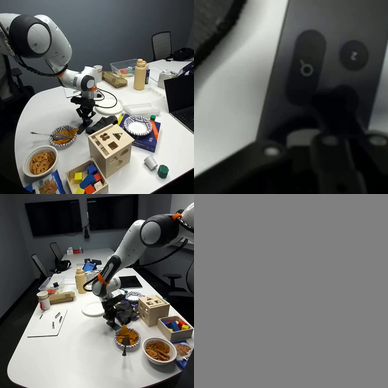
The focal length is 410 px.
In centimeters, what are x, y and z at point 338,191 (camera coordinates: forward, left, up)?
(9.8, -1.1, -2.2)

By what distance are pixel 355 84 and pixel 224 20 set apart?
0.224 feet

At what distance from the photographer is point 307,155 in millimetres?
126

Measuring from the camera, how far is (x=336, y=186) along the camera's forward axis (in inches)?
3.93

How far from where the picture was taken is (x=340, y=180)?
0.336 feet

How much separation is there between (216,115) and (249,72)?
2.3 centimetres

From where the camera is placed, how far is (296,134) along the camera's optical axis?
181mm

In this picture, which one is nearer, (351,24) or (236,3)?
(236,3)

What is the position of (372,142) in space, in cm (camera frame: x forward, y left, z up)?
(13.0, -2.5, -1.4)

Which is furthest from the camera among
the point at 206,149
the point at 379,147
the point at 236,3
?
the point at 206,149

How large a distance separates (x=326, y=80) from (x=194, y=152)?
0.066 metres

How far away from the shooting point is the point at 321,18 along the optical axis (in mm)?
181

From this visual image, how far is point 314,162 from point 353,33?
84 mm

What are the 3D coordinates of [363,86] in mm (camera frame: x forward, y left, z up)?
(186, -32, 5)

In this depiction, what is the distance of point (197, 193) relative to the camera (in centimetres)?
10.1

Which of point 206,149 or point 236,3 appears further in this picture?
point 206,149

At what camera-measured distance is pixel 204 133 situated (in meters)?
0.179

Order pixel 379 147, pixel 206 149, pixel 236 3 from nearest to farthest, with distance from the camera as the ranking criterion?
pixel 379 147 < pixel 236 3 < pixel 206 149

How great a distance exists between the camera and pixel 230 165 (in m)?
0.113

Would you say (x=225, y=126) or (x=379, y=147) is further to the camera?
(x=225, y=126)

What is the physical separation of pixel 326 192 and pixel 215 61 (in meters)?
0.097

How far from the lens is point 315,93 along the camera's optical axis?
0.183 meters

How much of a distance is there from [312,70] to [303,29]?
0.018 metres
